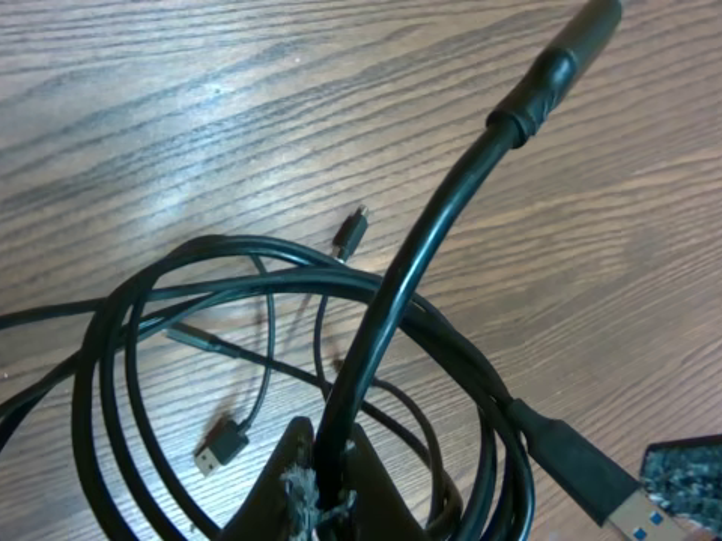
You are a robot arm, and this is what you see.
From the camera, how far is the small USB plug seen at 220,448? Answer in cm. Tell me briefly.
25.6 centimetres, roughly.

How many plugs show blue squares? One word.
One

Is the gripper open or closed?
Closed on something

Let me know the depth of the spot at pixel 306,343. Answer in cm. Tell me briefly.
About 27.3 centimetres.

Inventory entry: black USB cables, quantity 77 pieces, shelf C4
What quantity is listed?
77 pieces

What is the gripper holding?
It is holding a thick black cable.

